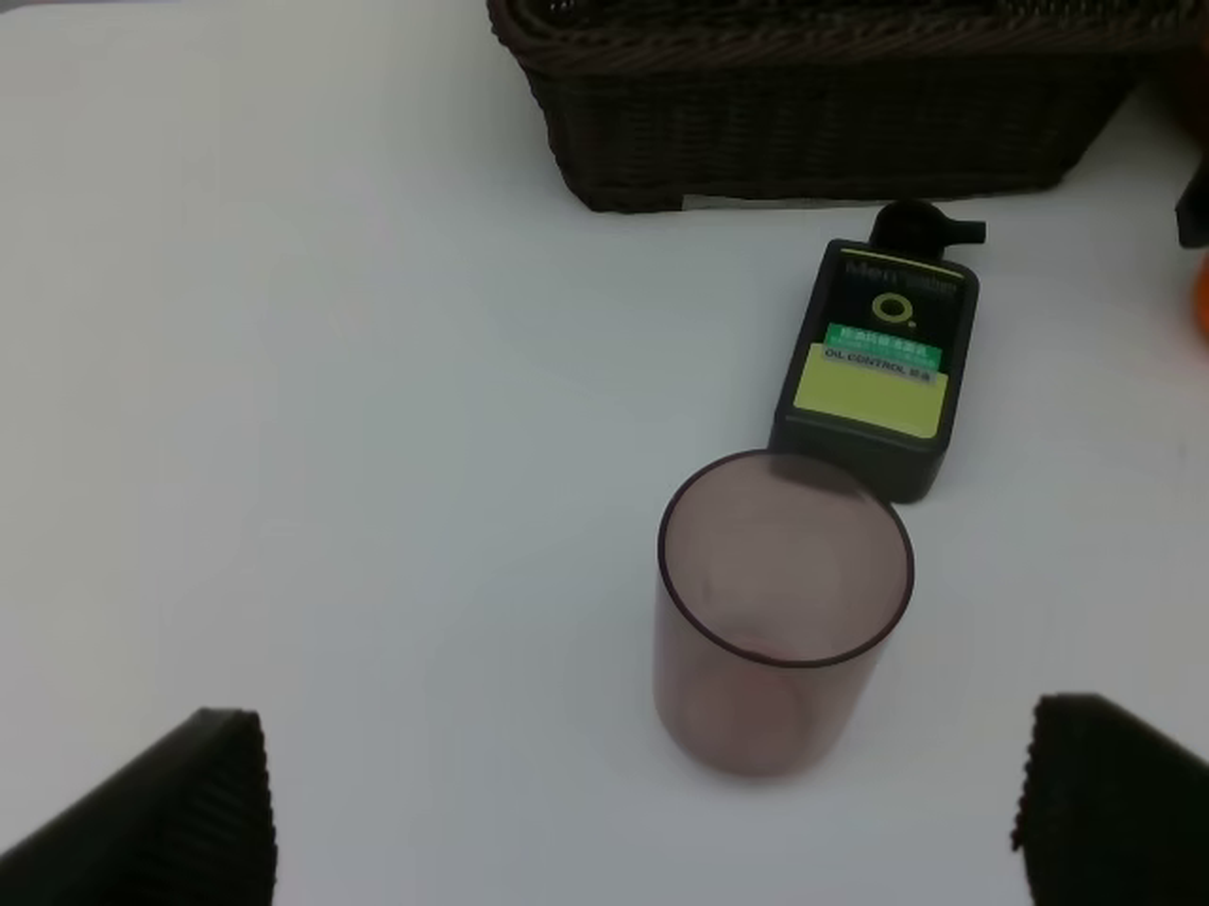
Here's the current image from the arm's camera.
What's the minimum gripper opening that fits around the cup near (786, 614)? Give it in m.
Around 0.063 m across.

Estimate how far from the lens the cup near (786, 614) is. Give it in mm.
Maybe 381 mm.

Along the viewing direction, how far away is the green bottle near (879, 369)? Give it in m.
Maybe 0.433 m.

